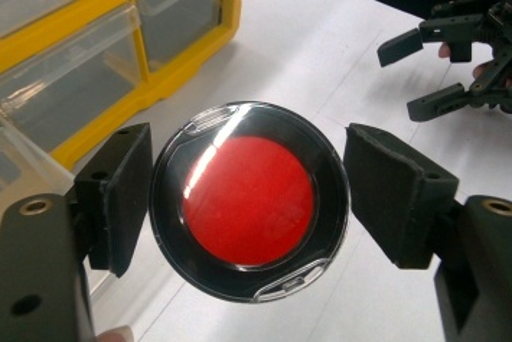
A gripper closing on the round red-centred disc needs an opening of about 1.4 inches.
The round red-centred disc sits 3.5 inches from the camera.
